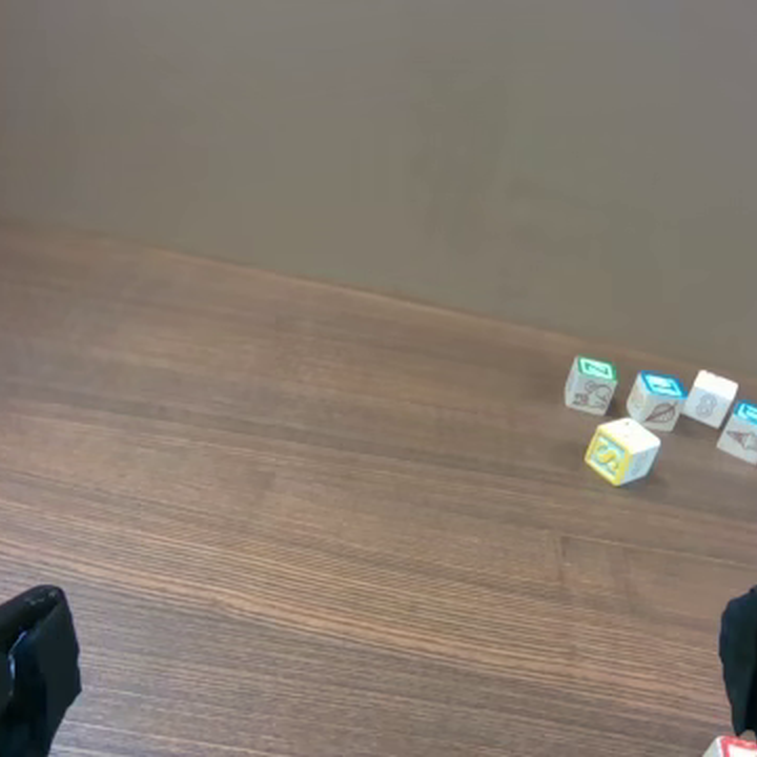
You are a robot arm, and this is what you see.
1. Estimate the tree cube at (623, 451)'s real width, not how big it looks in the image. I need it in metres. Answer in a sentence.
That'd be about 0.04 metres.
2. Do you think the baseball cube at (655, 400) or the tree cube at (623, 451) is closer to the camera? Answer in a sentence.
The nearer one is the tree cube.
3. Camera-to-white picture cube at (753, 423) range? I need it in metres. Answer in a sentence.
The white picture cube at (753, 423) sits about 0.48 metres away.
